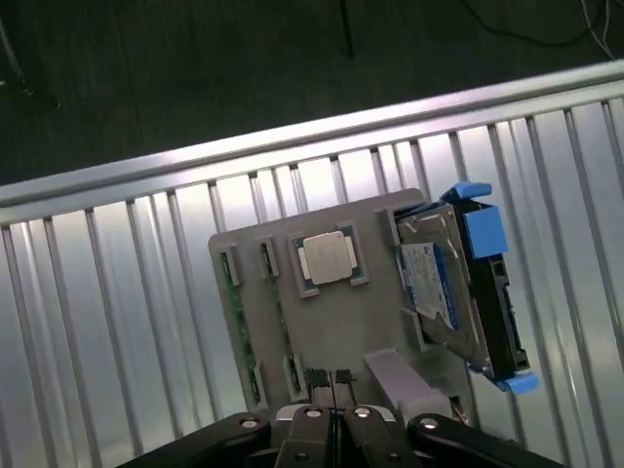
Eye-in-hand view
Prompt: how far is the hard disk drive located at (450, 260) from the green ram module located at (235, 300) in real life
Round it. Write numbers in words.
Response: Nineteen centimetres

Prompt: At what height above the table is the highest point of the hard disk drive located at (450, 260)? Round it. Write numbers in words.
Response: Sixteen centimetres

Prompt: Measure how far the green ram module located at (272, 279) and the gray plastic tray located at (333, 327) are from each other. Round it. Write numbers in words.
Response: Seven centimetres

